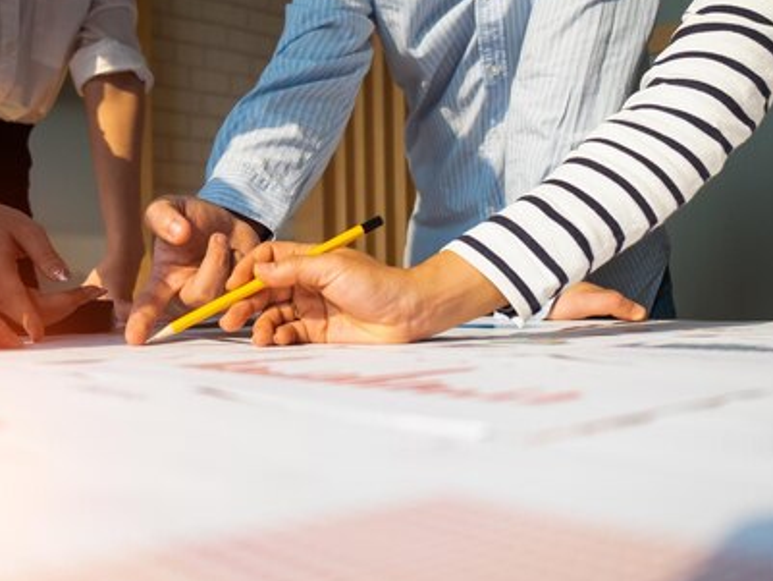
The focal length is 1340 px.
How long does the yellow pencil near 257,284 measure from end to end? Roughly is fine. Best guess, 0.17 m.
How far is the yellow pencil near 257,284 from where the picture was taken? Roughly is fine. It's 0.90 m away.
